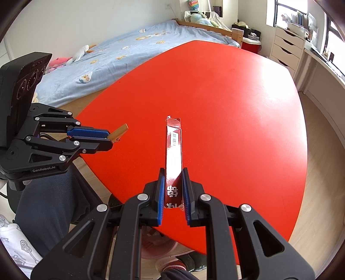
what is distance between the table at [226, 112] and the long red snack wrapper at [173, 148]
Answer in mm. Answer in JSON. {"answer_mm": 166}
To grasp the long red snack wrapper at [173, 148], what opening width is needed (mm)? Answer in JSON. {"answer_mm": 15}
Distance of the clothespin at [119, 130] from the lens (mm)? Answer in JSON. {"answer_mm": 162}
camera to the long red snack wrapper at [173, 148] distance pls
Answer in mm. Answer in JSON. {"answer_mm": 124}
How far away from the viewer does the table at [226, 112] sit (mm)? Answer in JSON. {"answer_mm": 239}
